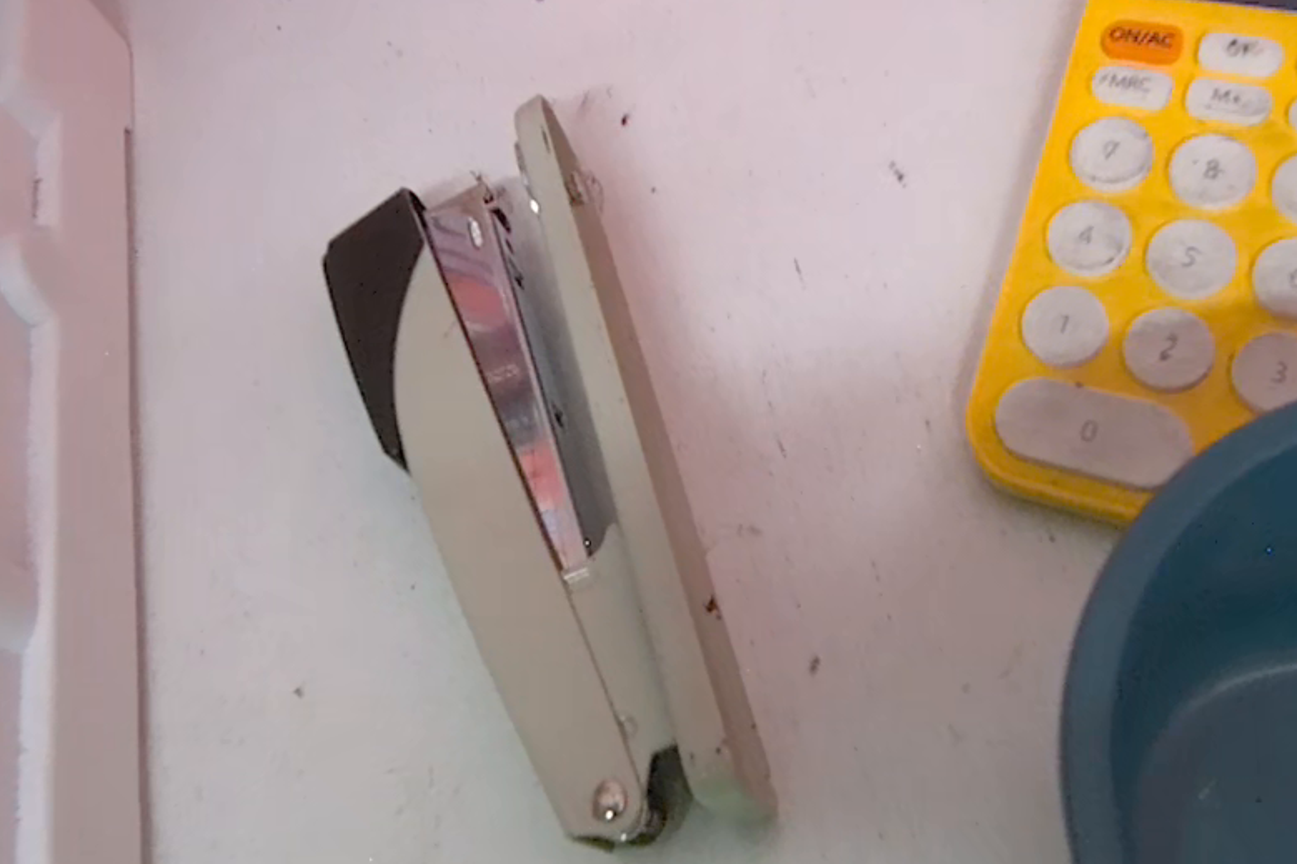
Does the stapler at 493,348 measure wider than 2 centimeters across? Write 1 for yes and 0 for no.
1

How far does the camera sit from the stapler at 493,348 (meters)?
Its depth is about 0.232 meters.

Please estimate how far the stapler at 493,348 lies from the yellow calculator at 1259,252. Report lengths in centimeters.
Roughly 15.4 centimeters.

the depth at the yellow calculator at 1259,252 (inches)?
Roughly 8.6 inches from the viewpoint.

